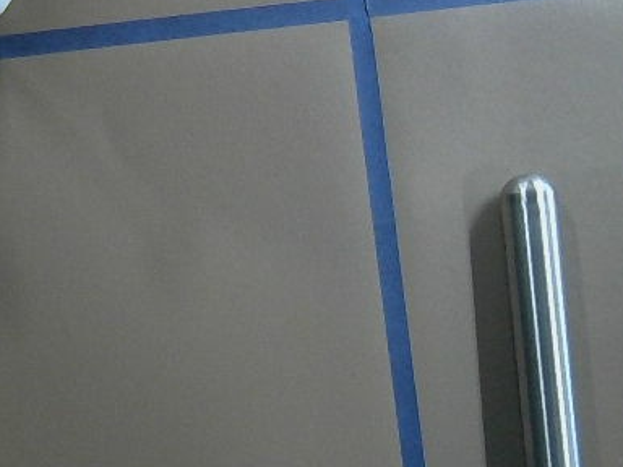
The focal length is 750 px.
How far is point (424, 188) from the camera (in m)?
0.33
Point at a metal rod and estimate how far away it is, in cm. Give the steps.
Position in the image: (528, 198)
Endpoints: (520, 384), (572, 379)
Apparent size = √((572 - 520)² + (384 - 379)²) = 52 px
Actual size ≈ 2.2 cm
Depth = focal length × actual size / apparent size = 750 × 2.2 / 52 = 31.7 cm
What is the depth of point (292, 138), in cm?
32.6
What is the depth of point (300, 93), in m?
0.33
